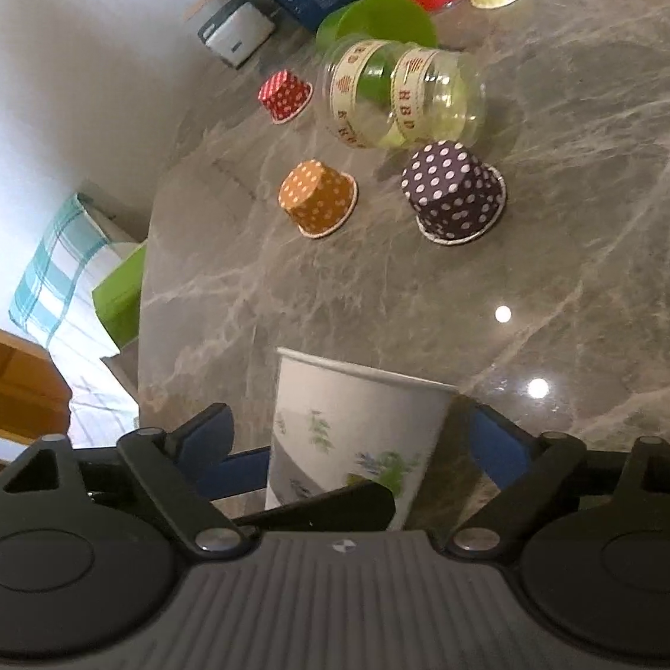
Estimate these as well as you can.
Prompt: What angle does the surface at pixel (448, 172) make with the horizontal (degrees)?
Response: 1

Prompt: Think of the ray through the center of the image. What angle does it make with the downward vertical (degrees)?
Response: 45

